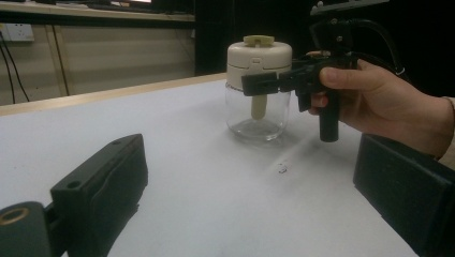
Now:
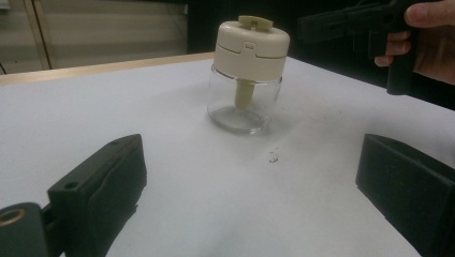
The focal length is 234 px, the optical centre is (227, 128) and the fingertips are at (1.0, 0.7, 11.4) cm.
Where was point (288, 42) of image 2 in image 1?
[290, 52]
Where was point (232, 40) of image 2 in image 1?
[240, 58]
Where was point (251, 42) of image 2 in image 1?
[257, 57]
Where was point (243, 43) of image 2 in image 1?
[250, 59]
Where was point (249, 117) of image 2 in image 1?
[265, 126]
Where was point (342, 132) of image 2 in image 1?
[347, 142]
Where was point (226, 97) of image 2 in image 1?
[243, 110]
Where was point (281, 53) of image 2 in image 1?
[286, 62]
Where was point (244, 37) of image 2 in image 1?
[250, 54]
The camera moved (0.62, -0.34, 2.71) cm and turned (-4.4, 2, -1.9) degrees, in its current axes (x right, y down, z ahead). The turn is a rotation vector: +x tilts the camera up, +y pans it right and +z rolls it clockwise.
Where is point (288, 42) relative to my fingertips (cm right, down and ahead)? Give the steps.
In image 1: (290, 52)
Lens distortion: small
With the camera's turn undone = (290, 52) rotated by (4.4, -2, 1.9) degrees = (286, 34)
Shift in y = 34 - 42 = -8 px, too small to triangulate
Depth ≈ 24.2 cm
Right of the camera = (x - centre x) × depth / focal length = (288 - 227) × 24.2 / 234 = 6.3 cm
Down from the camera = (y - centre y) × depth / focal length = (42 - 128) × 24.2 / 234 = -8.9 cm
Offset = (right, down, depth) - fingertips = (6.3, -8.9, 24.2) - (1.0, 0.7, 11.4) = (5.3, -9.6, 12.8) cm
If I closed now, would that point be between the fingertips? no
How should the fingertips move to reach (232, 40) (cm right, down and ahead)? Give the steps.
In image 1: (240, 58)
Lens distortion: small
With the camera's turn undone = (240, 58) rotated by (4.4, -2, 1.9) degrees = (235, 38)
Shift in x = 235 - 232 = 3 px, too small to triangulate
Depth ≈ 23.0 cm
Right of the camera ≈ 0.5 cm
Down from the camera ≈ -8.8 cm
Offset = (right, down, depth) - fingertips = (0.5, -8.8, 23.0) - (1.0, 0.7, 11.4) = (-0.5, -9.5, 11.6) cm
If I closed now, would that point be between the fingertips? no
